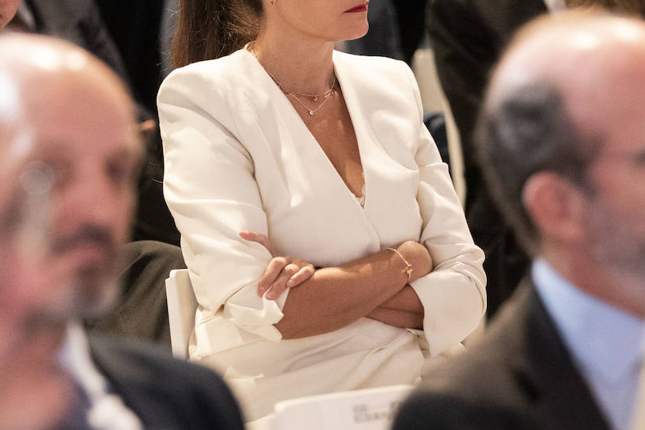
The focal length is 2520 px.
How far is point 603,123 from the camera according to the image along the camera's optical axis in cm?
286

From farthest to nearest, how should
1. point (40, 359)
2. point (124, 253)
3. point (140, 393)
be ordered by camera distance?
1. point (124, 253)
2. point (140, 393)
3. point (40, 359)

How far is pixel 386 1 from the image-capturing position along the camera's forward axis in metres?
8.25

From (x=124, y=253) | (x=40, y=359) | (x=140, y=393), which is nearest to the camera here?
(x=40, y=359)

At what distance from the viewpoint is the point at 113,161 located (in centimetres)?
217

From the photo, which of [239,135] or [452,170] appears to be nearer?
[239,135]

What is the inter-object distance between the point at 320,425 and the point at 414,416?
107cm

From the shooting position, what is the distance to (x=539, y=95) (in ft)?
9.57

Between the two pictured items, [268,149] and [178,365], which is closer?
[178,365]

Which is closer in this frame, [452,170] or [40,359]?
[40,359]

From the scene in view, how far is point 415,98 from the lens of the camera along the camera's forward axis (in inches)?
213

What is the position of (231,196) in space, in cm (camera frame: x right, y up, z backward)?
(-17, 3, -477)

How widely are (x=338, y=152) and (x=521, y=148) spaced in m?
2.25

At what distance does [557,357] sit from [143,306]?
2.09 m

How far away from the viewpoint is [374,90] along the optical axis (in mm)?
5357

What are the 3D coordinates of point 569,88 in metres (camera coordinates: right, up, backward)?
(0.28, 0.15, -2.89)

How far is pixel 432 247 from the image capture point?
5.09 m

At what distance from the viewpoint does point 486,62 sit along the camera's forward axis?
785 cm

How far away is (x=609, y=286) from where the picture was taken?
9.35ft

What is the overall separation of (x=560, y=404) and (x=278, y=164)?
2320mm

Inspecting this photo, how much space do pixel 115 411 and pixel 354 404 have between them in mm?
1198

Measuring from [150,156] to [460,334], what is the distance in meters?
1.59

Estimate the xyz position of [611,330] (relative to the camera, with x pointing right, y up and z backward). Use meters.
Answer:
(0.32, -0.13, -2.81)
